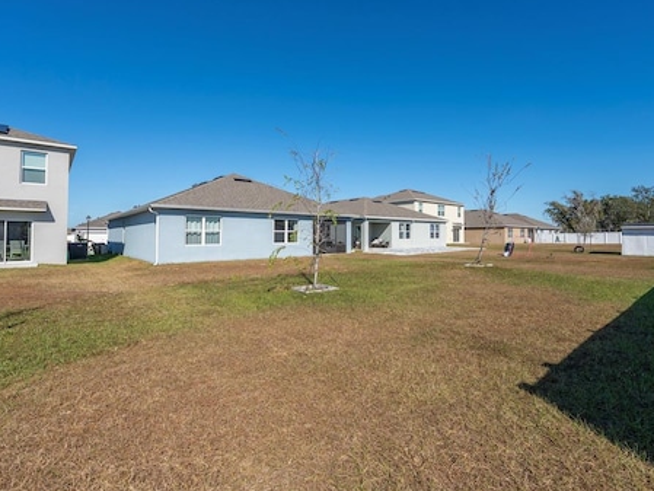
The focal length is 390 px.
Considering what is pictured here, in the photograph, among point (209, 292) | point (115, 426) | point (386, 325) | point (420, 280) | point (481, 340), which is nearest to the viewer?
point (115, 426)

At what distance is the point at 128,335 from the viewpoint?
20.2 ft

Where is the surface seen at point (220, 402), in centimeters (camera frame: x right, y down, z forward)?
(-100, 152, 373)

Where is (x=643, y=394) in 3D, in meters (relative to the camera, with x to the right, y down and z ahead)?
(3.09, 1.46, 3.42)

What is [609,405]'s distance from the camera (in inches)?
127

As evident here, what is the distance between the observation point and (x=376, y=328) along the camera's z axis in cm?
635

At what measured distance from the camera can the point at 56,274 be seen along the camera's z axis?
1431 centimetres

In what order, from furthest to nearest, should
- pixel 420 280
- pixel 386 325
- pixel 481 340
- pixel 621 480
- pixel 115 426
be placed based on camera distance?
pixel 420 280 → pixel 386 325 → pixel 481 340 → pixel 115 426 → pixel 621 480

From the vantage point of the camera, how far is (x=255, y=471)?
2620 millimetres

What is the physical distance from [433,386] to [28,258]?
18803 mm

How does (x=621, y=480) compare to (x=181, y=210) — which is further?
(x=181, y=210)

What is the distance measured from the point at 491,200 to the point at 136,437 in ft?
60.6

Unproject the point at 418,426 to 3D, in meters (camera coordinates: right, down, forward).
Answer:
(0.78, 1.52, 3.11)

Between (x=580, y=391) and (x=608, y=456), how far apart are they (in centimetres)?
122

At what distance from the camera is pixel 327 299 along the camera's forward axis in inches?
357

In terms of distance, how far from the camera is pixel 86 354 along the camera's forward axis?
5.29m

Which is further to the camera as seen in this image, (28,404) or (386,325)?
(386,325)

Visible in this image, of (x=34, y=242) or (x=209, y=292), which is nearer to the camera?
(x=209, y=292)

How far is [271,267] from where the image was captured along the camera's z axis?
15.9 metres

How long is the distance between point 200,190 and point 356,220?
35.1 feet

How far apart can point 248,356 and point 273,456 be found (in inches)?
94.7

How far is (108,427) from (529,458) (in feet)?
10.9

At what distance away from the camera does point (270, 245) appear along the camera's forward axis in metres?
21.3
